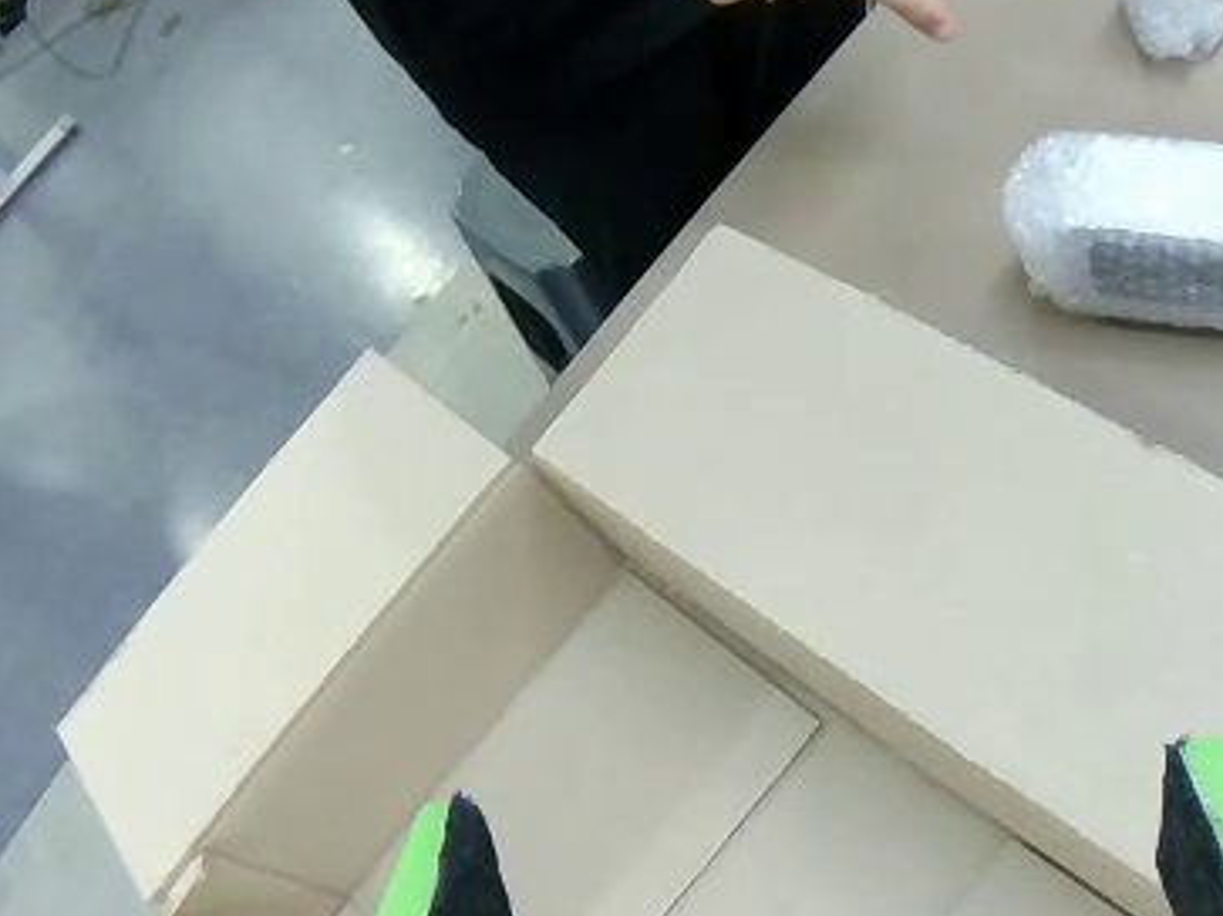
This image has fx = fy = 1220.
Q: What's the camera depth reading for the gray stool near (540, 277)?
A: About 133.2 centimetres
